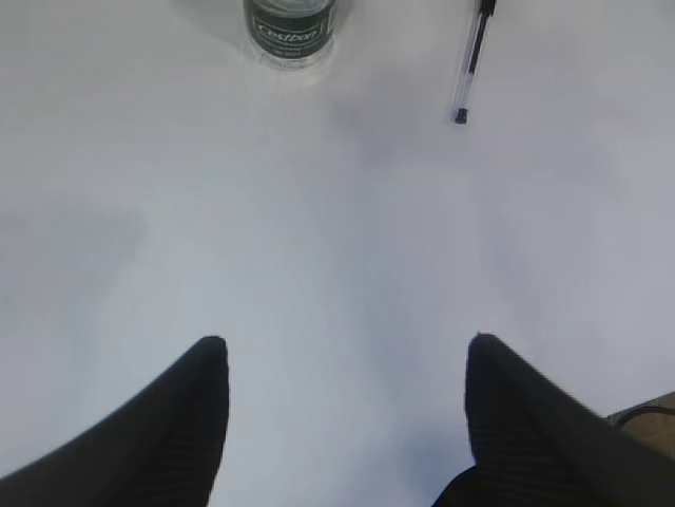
Input: In the approach direction, what's the distance between the fingertips and the pen?
Output: ~0.311 meters
Input: Gripper-to-pen alignment offset, please.
Output: right 0.099 meters and up 0.078 meters
